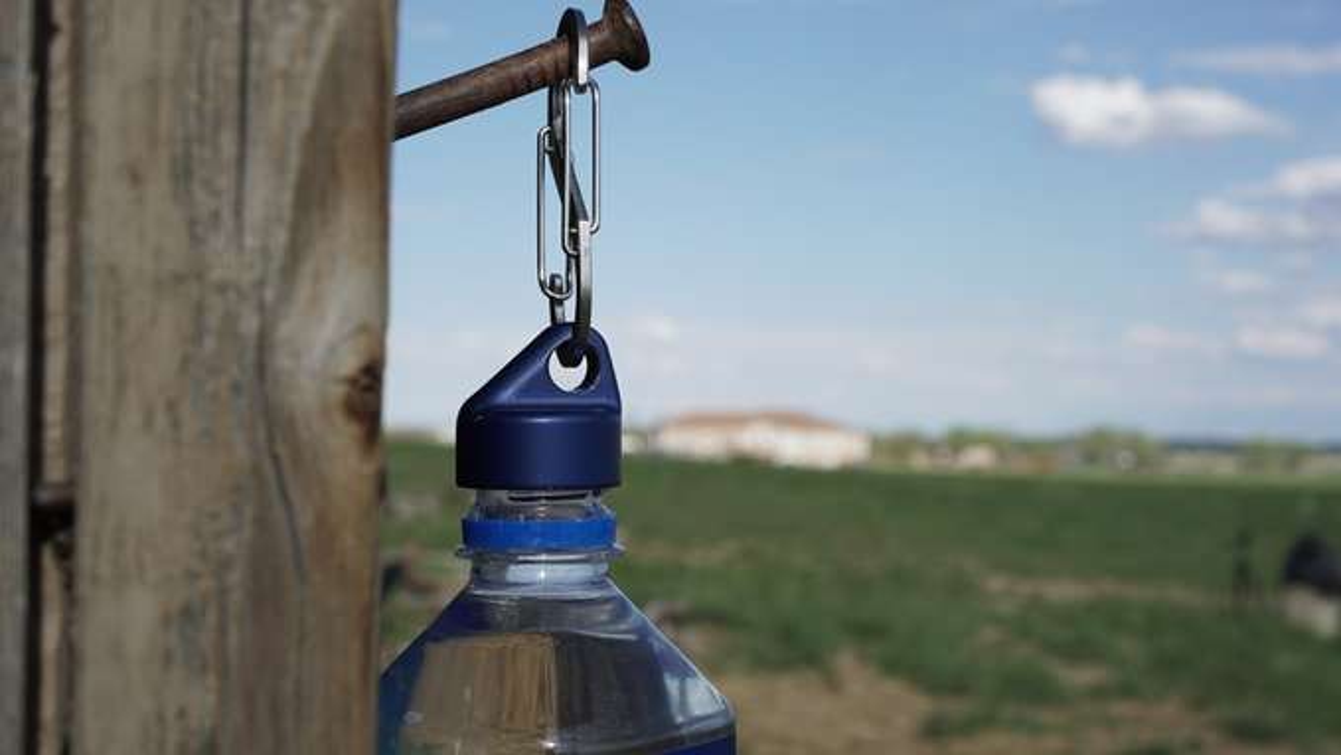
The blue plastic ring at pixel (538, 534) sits 48 cm from the camera.
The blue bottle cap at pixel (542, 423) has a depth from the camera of 48 cm.
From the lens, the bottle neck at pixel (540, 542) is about 49 cm away.
